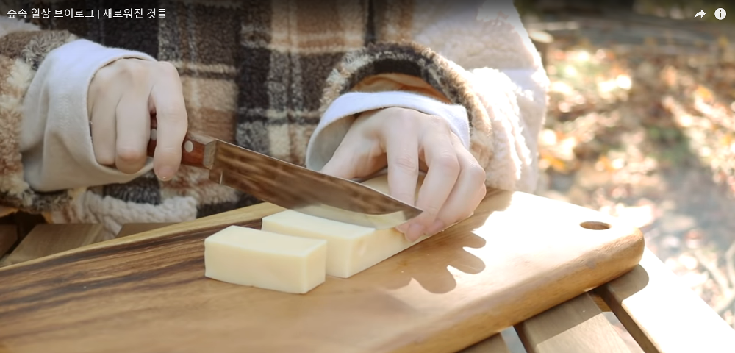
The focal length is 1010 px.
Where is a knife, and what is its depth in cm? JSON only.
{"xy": [291, 183], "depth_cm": 77.1}
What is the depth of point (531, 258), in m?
0.765
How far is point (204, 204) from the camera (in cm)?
99.6
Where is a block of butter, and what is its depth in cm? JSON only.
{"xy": [345, 236], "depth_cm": 73.0}
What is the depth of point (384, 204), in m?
0.735
